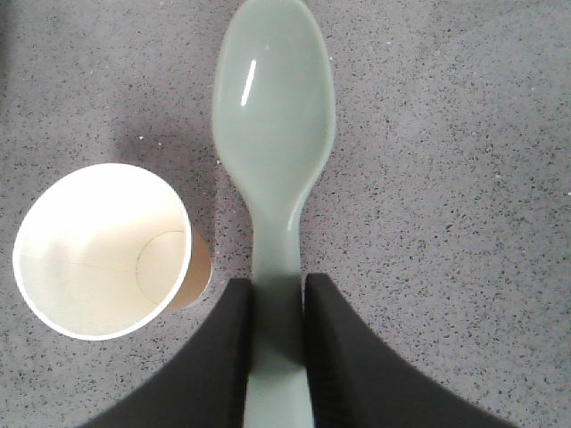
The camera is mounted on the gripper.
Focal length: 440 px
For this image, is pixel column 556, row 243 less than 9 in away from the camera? no
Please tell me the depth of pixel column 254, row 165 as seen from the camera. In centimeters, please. 13.9
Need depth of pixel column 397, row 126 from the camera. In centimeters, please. 36.7
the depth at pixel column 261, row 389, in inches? 4.2
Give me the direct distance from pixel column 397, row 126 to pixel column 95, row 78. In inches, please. 10.7
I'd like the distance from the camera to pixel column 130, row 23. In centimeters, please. 41.3
